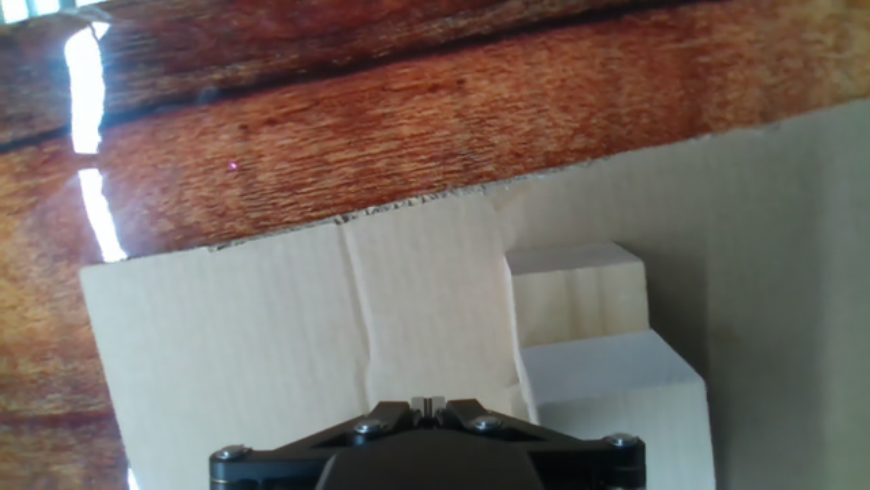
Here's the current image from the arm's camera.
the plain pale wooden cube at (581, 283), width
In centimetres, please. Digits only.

6

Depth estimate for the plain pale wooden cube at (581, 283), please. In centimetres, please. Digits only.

27

